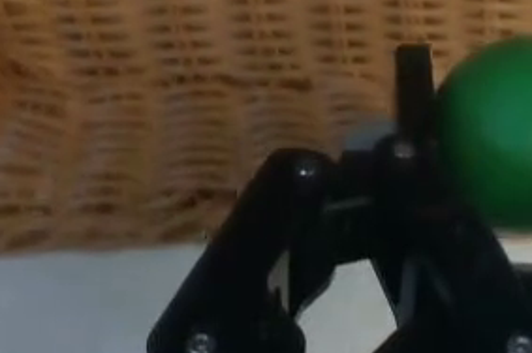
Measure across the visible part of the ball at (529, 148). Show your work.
True span ~ 3.6 cm
Endpoints: (529, 36), (529, 231)
Apparent span = 231 - 36 = 195 px
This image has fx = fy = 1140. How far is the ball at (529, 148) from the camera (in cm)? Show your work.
Depth = focal length * true span / apparent span = 1140 * 3.6 / 195 = 21.0 cm
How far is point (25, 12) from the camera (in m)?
0.357
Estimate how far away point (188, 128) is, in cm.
35.9
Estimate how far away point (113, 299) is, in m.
0.409
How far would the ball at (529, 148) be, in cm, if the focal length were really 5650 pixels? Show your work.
Depth = focal length * true span / apparent span = 5650 * 3.6 / 195 = 104.3 cm
